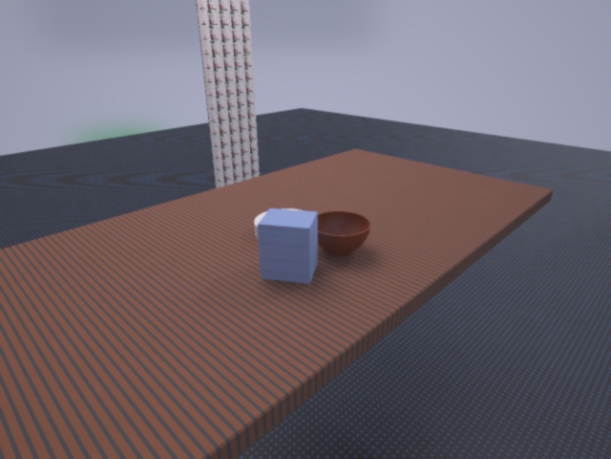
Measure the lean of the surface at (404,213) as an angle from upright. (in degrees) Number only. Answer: 90
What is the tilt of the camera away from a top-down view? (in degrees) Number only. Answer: 65
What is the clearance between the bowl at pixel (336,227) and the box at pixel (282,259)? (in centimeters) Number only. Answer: 0.9
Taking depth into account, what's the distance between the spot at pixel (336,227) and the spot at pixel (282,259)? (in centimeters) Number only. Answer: 16.4
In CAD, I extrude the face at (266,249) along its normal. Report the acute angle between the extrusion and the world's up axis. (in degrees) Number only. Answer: 90
